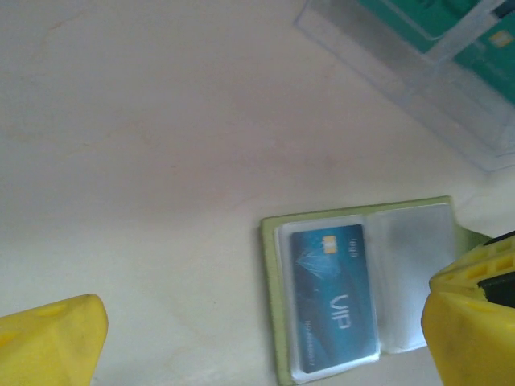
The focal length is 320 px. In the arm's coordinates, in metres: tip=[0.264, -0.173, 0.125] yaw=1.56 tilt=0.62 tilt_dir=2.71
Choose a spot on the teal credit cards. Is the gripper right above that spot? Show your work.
Teal credit cards: at (410, 16)
Going straight down, the gripper lands at: (214, 267)
Error right in the picture ~ 0.128 m
Error up in the picture ~ 0.166 m
Picture right, in the arm's axes = (cos(yaw), sin(yaw)) = (cos(1.56), sin(1.56)) = (0.011, 1.000)
Picture up, in the arm's axes = (-sin(yaw), cos(yaw)) = (-1.000, 0.011)
Move = error right * picture right + error up * picture up = 0.128 * (0.011, 1.000) + 0.166 * (-1.000, 0.011) = (-0.165, 0.130) m
Goal = tip + move = (0.264, -0.173) + (-0.165, 0.130) = (0.099, -0.043) m
Length of the move = sqrt((-0.165)**2 + 0.130**2) = 0.210 m
Lined up (within 0.02 m)? 0.210 >= 0.02, so no
